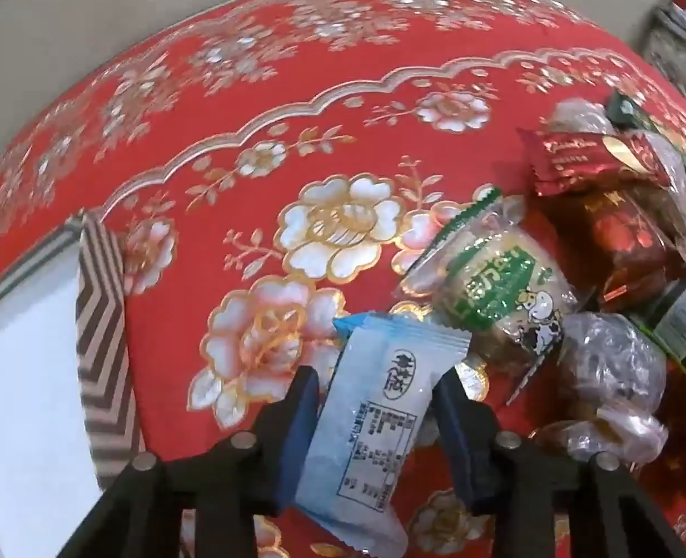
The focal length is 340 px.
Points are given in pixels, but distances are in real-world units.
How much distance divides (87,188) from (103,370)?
0.162 meters

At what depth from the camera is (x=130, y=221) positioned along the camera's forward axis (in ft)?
0.568

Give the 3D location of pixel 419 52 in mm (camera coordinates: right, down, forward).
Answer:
(54, -175, 216)

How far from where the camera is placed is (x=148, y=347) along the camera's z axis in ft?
0.457

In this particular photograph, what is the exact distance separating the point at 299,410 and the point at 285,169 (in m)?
0.125

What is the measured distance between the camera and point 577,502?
5.5cm

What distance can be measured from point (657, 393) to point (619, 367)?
0.021 m

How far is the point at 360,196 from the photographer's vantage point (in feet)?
0.528

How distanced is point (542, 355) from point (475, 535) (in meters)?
0.074

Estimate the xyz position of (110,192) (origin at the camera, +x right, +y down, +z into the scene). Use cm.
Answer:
(-15.9, -5.8, 18.7)

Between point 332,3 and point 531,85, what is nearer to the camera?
point 531,85

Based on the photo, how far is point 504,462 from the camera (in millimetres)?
65

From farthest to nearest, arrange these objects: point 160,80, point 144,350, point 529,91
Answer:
point 160,80
point 529,91
point 144,350

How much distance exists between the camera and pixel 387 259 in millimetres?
146

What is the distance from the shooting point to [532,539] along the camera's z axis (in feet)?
0.136

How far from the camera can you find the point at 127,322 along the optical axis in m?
0.146

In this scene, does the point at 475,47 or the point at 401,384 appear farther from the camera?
the point at 475,47

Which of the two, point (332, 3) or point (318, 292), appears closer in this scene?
point (318, 292)

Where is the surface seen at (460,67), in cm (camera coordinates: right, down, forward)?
(8.2, -15.6, 20.5)

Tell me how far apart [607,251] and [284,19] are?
1.119 feet

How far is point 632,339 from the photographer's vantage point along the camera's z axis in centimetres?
8.7

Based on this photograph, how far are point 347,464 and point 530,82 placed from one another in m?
0.265

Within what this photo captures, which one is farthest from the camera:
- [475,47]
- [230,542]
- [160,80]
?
[160,80]
